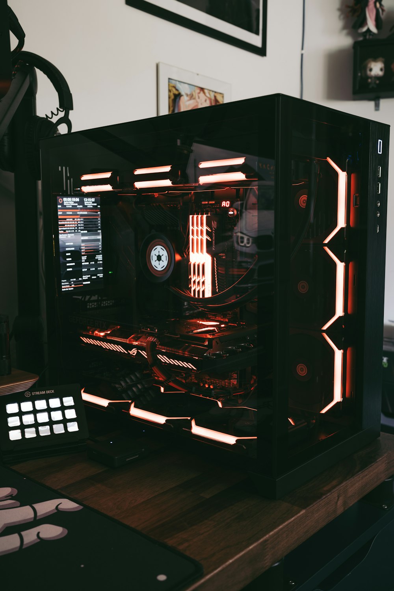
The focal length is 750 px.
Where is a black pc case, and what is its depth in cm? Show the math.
Location: (224, 277)
Edges: (127, 124), (339, 458)
Apparent size = √((339 - 127)² + (458 - 124)²) = 396 px
True size ≈ 50.3 cm
Distance = focal length × true size / apparent size = 750 × 50.3 / 396 = 95.3 cm
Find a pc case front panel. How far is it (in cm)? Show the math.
Location: (327, 286)
Edges: (315, 472), (330, 112)
Apparent size = √((330 - 315)² + (472 - 112)²) = 360 px
True size ≈ 45.1 cm
Distance = focal length × true size / apparent size = 750 × 45.1 / 360 = 94.0 cm
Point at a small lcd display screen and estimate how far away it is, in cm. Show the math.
Location: (80, 243)
Edges: (77, 197), (82, 290)
Apparent size = √((82 - 77)² + (290 - 197)²) = 93 px
True size ≈ 13.6 cm
Distance = focal length × true size / apparent size = 750 × 13.6 / 93 = 109.7 cm
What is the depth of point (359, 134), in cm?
95.0
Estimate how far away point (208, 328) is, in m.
0.954
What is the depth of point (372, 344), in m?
0.991
